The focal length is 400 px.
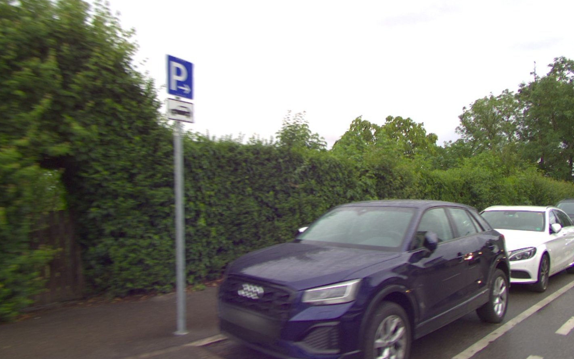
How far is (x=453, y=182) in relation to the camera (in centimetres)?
1372

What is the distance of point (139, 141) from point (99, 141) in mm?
531

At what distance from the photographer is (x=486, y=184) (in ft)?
49.0

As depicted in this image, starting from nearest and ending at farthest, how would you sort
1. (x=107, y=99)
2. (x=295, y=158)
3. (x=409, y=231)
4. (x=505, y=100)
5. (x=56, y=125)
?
(x=409, y=231) → (x=56, y=125) → (x=107, y=99) → (x=295, y=158) → (x=505, y=100)

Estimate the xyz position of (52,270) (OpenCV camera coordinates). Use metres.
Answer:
(-3.38, 1.26, 5.62)

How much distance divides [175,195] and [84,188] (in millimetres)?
1299

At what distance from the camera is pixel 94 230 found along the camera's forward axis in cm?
555

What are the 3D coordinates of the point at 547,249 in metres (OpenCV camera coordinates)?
(4.50, 1.17, 7.03)

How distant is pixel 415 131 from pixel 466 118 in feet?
55.8

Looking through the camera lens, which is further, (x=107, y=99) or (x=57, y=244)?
(x=57, y=244)

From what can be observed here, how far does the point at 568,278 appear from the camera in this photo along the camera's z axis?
8.05 m

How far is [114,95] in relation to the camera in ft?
17.9

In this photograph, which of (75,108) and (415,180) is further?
(415,180)

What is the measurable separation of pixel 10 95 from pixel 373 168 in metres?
7.76

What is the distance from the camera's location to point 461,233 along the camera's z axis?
4.65 meters

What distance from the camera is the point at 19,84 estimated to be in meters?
4.49

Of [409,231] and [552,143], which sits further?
[552,143]

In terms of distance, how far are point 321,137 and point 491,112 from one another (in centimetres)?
4137

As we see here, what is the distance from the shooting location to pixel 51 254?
18.5 feet

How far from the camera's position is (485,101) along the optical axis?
50.5m

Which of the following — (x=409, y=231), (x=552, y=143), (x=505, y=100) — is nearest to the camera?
(x=409, y=231)

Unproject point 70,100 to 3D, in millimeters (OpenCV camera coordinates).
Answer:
(-2701, -943, 4970)

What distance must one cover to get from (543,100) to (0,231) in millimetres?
40669
